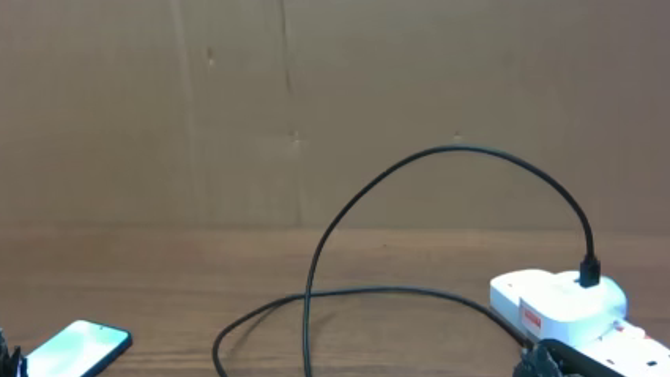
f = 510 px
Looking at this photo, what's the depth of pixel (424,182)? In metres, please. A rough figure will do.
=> 0.63 m
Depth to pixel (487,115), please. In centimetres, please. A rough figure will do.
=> 60 cm
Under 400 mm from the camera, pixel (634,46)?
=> no
